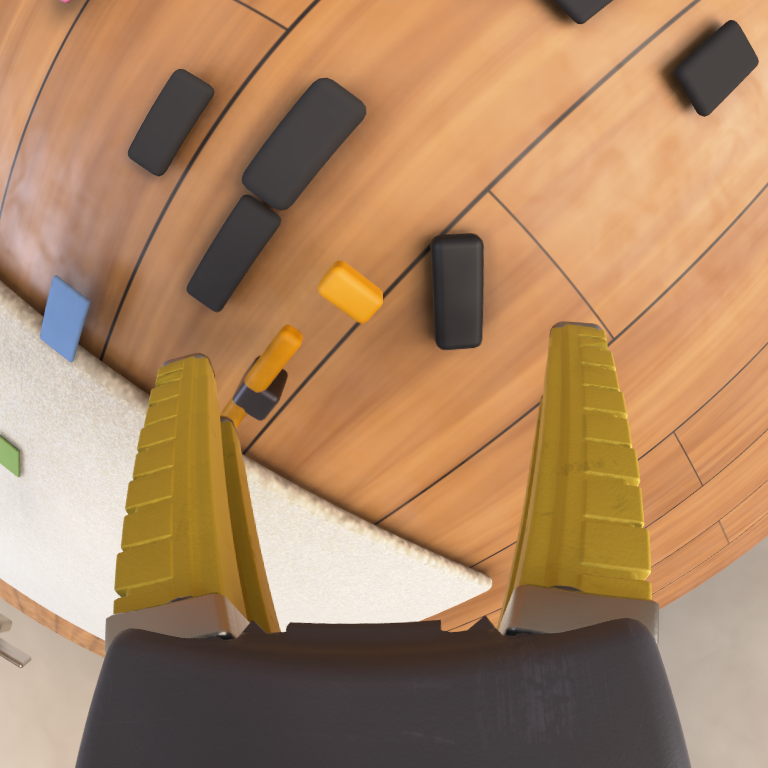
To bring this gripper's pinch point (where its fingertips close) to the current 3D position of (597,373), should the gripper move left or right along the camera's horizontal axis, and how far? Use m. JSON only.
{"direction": "right", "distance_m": 0.061}

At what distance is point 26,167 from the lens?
14.2cm

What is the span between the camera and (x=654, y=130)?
0.141m

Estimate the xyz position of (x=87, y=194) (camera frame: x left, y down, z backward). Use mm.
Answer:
(163, -104, -158)

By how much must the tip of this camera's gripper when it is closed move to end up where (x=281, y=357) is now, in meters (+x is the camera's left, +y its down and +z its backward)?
(0.039, -0.011, -0.007)

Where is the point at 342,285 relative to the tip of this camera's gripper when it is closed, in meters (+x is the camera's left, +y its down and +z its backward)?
(0.013, -0.034, 0.016)

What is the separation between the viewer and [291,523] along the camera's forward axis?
0.904ft

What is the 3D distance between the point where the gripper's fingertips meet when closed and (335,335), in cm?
7.4

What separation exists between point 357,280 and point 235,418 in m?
0.087

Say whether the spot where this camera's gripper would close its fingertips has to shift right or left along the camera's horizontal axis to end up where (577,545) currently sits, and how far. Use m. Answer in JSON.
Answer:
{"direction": "right", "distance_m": 0.035}

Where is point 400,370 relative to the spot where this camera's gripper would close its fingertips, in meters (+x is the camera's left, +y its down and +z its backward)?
(-0.011, -0.008, -0.078)

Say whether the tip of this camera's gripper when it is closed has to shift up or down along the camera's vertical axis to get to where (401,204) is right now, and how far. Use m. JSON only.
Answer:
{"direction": "up", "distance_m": 0.084}

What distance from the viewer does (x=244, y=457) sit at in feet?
0.830

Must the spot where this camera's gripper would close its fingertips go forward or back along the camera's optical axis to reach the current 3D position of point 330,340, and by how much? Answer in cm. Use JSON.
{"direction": "forward", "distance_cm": 6.7}

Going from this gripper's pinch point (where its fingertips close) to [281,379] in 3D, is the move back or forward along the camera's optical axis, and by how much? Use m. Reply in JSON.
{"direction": "forward", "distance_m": 0.029}

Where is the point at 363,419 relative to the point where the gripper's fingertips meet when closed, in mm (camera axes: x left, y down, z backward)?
(11, 22, -98)

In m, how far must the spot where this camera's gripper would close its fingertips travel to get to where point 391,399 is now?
0.090

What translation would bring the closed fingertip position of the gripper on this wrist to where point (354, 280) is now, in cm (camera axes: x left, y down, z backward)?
(0.9, -3.5, 1.6)
